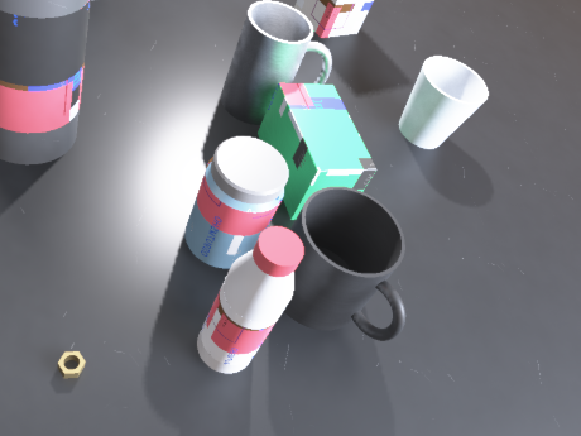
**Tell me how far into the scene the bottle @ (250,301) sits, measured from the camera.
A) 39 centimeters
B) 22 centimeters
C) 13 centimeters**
A

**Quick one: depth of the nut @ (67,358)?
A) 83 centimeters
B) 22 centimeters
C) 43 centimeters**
C

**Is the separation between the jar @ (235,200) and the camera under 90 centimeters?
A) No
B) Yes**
B

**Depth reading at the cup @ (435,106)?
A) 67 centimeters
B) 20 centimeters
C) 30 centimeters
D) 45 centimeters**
A

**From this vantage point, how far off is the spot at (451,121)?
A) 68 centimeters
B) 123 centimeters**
A

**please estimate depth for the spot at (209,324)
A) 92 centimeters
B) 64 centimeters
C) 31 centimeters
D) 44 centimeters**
D

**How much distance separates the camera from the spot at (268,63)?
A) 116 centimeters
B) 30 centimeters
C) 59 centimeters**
C

